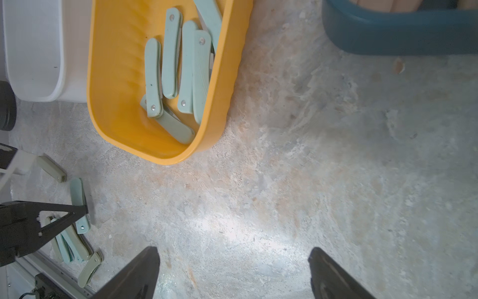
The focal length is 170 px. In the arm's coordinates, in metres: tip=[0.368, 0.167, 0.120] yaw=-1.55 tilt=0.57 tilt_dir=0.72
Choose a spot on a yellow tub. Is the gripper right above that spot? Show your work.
Yellow tub: pixel (127, 22)
Going straight down, the gripper lands at: (268, 202)
Error right in the image ~ -0.165 m
Error up in the image ~ 0.201 m
Image right, in the arm's axes = (cos(yaw), sin(yaw)) = (cos(-1.55), sin(-1.55)) = (0.021, -1.000)
Image up, in the arm's axes = (-sin(yaw), cos(yaw)) = (1.000, 0.021)
Move = error right * image right + error up * image up = -0.165 * (0.021, -1.000) + 0.201 * (1.000, 0.021) = (0.198, 0.169) m
Goal = tip + move = (0.368, 0.167) + (0.198, 0.169) = (0.566, 0.336) m
Distance to move = sqrt(0.198**2 + 0.169**2) = 0.260 m
Lined up (within 0.02 m)? 0.260 >= 0.02, so no
